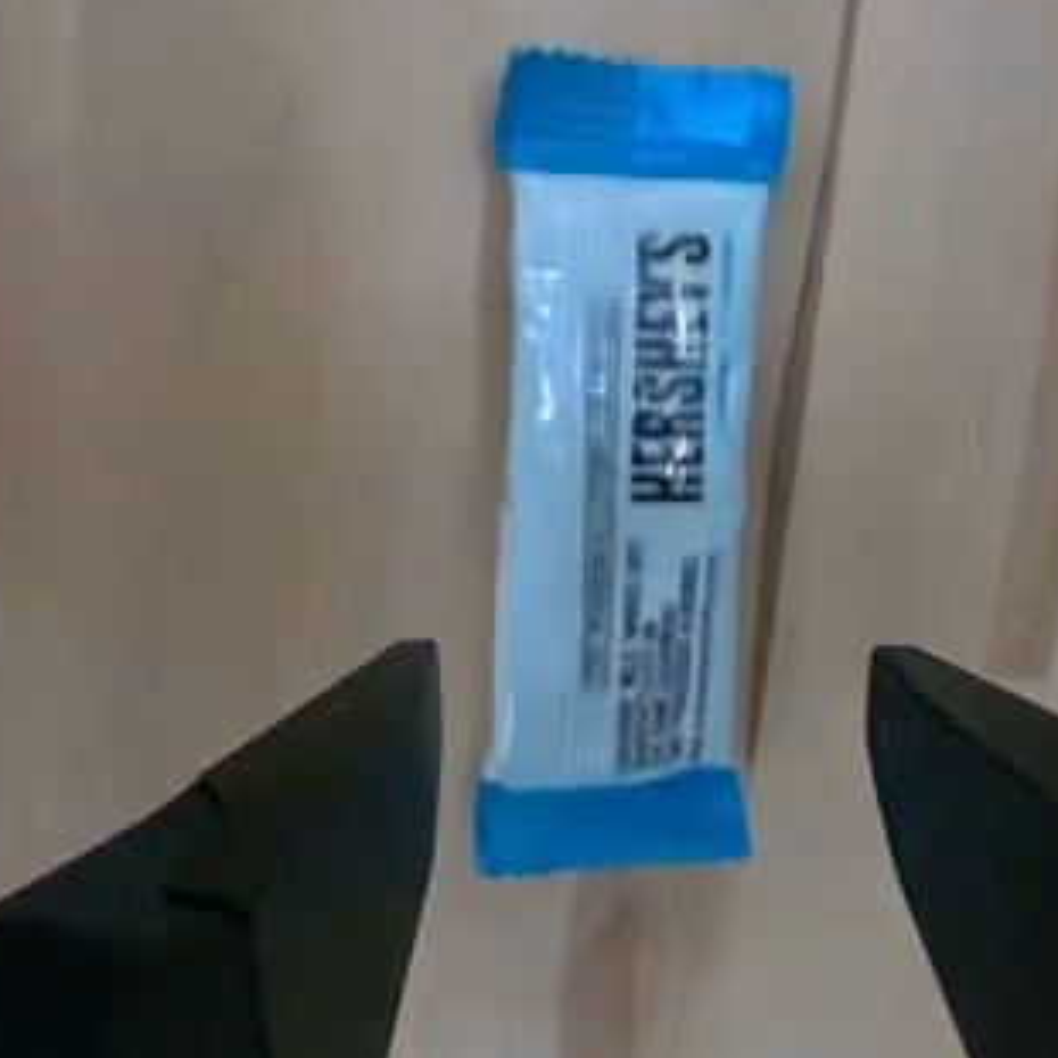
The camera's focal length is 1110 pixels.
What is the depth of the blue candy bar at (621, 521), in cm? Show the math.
Physical size ≈ 9.6 cm
Edge pixels: (601, 868), (648, 67)
Size in the image = √((648 − 601)² + (868 − 67)²) = 802 px
Depth = focal length × physical size ÷ size in the image = 1110 × 9.6 ÷ 802 = 13.3 cm
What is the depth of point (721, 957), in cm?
15.6
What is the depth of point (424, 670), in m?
0.097
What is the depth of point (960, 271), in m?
0.145
